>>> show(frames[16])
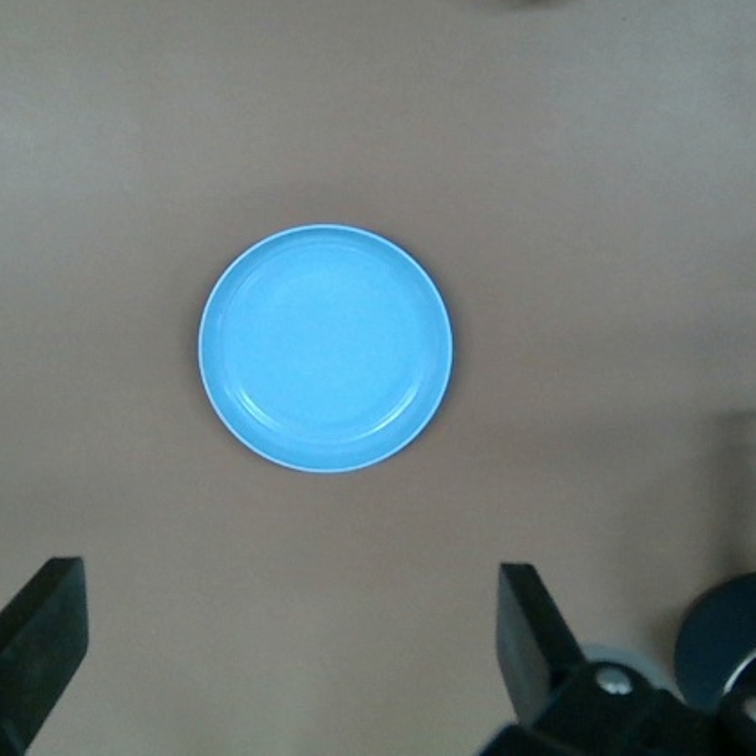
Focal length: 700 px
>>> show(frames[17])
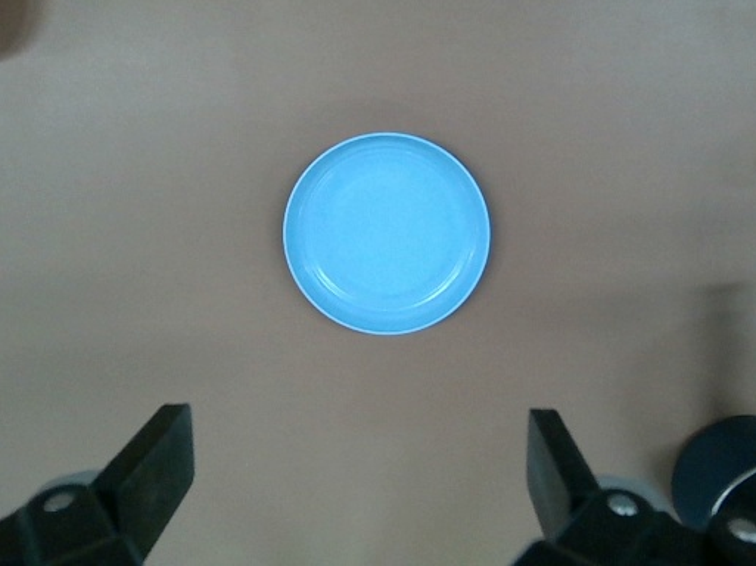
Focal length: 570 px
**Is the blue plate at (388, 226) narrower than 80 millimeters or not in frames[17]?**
no

